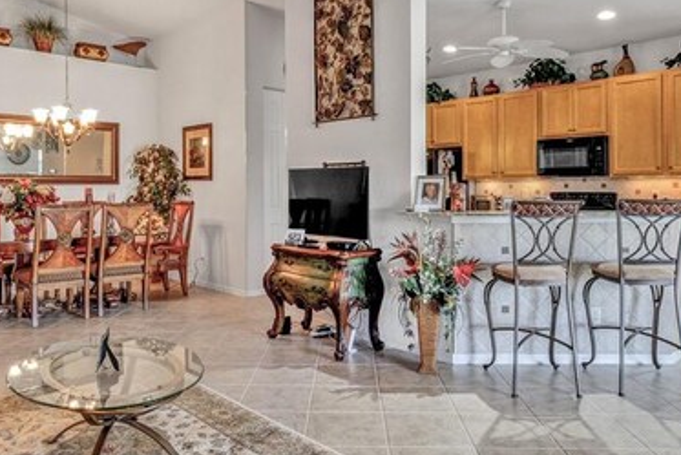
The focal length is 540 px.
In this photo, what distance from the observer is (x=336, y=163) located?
4.42m

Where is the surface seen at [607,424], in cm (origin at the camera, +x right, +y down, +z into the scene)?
(137, 101, 284)

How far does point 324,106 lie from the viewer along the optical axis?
452 centimetres

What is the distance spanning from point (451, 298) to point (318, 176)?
1583mm

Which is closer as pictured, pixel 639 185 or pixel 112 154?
pixel 639 185

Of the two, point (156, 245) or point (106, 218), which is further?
point (156, 245)

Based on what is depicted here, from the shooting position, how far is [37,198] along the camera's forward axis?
5275mm

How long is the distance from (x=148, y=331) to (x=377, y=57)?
2.98 metres

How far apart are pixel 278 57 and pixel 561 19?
3.13m

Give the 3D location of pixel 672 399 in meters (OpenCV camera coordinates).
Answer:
(1.92, 0.99, 3.19)

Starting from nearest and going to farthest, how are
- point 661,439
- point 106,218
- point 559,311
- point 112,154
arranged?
point 661,439
point 559,311
point 106,218
point 112,154

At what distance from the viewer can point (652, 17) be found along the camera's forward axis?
209 inches

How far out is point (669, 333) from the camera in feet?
12.5

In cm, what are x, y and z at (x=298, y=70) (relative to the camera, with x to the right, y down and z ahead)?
(-38, -143, 479)

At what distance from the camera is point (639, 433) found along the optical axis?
274cm

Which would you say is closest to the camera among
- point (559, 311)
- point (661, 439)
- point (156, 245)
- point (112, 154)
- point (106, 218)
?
point (661, 439)

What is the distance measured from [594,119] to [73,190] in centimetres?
644

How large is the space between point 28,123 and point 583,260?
630 cm

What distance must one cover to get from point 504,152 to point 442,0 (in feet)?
7.65

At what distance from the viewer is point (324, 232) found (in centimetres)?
443

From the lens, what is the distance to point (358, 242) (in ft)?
13.5

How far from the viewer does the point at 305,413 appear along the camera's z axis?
9.67 feet

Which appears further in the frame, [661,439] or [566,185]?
[566,185]
